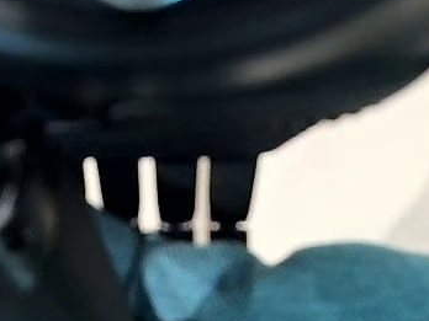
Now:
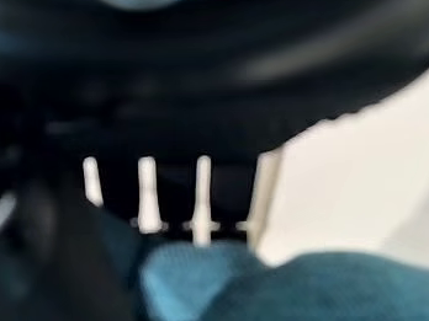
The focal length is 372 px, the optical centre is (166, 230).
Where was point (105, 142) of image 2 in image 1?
on the gripper
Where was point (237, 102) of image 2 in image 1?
on the gripper
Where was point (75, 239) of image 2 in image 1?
on the gripper
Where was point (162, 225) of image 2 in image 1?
on the gripper
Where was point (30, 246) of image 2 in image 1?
on the gripper
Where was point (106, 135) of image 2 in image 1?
on the gripper
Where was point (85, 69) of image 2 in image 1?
on the gripper
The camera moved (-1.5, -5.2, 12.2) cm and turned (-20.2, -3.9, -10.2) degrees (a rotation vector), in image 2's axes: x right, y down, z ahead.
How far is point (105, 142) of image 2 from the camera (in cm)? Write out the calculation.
Same point in image 1: it moves with the camera, so can't triangulate
Depth ≈ 6.6 cm
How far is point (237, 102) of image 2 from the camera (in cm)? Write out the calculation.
Same point in image 1: it moves with the camera, so can't triangulate
Depth ≈ 6.1 cm
